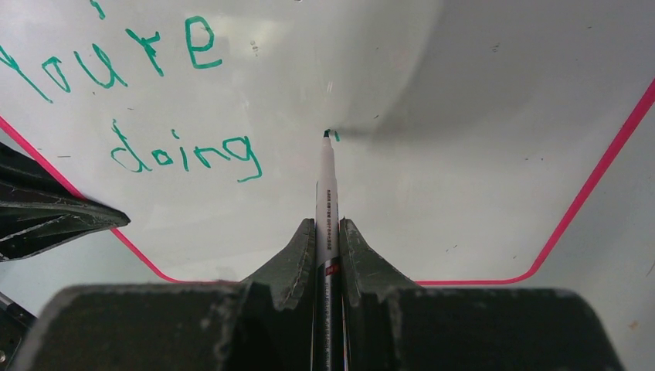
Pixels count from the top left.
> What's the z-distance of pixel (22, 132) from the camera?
19.9 cm
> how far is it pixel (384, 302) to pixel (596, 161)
21.1 cm
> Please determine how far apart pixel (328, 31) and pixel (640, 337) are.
38.0 cm
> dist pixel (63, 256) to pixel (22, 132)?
25.1 cm
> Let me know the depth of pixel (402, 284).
7.9 cm
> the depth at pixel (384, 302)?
4.0 cm
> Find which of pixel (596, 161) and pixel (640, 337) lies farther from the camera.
pixel (640, 337)
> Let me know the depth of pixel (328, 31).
14.5 cm
